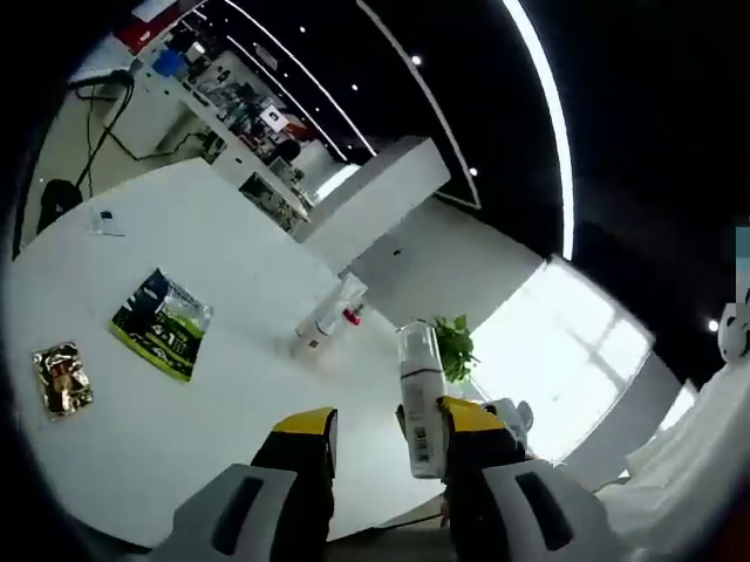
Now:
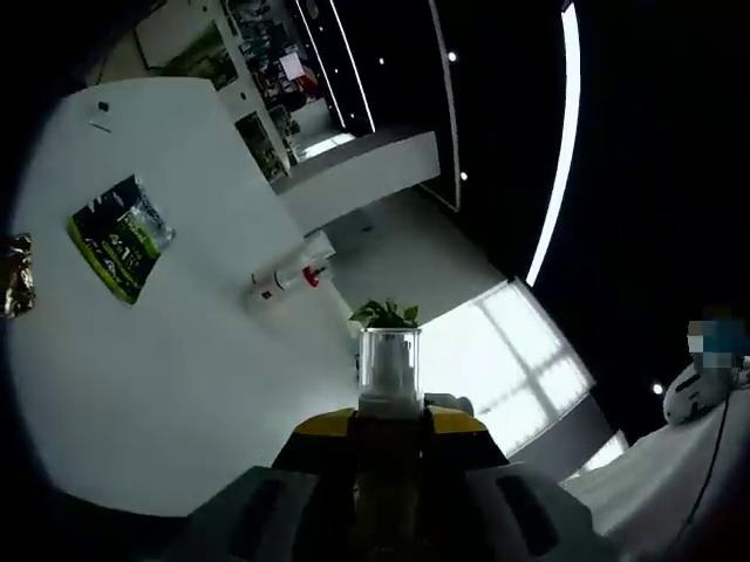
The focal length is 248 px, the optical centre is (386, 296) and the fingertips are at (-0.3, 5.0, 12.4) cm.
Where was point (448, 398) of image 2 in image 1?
[506, 403]
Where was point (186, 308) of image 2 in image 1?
[240, 373]
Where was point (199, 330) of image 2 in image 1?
[256, 390]
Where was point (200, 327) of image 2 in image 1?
[257, 387]
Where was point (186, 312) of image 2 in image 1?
[240, 376]
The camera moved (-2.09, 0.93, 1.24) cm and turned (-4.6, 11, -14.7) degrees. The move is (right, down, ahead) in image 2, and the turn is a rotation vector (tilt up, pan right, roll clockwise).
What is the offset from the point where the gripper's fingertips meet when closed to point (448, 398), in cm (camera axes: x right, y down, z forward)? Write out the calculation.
Same point in image 1: (506, 403)
Lens distortion: too large to triangulate
Depth ≈ 22.6 cm
Right of the camera ≈ 6.2 cm
Down from the camera ≈ 10.1 cm
Offset = (right, down, depth) - fingertips = (6.2, 10.1, 22.6) - (-0.3, 5.0, 12.4) = (6.5, 5.1, 10.2) cm
Between the fingers? no
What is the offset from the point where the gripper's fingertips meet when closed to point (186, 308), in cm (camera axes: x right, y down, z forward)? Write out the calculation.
Same point in image 1: (240, 373)
Lens distortion: too large to triangulate
Depth ≈ 22.8 cm
Right of the camera ≈ -24.1 cm
Down from the camera ≈ 1.4 cm
Offset = (right, down, depth) - fingertips = (-24.1, 1.4, 22.8) - (-0.3, 5.0, 12.4) = (-23.8, -3.6, 10.4) cm
Between the fingers? no
